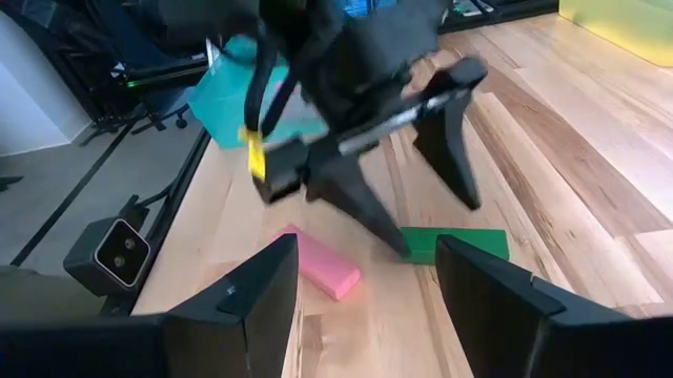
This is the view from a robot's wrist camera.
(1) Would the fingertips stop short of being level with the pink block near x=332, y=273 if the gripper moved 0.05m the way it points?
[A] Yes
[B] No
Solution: A
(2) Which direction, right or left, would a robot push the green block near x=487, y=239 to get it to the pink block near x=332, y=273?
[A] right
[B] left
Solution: B
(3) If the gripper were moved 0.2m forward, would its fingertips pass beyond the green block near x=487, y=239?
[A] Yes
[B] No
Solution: A
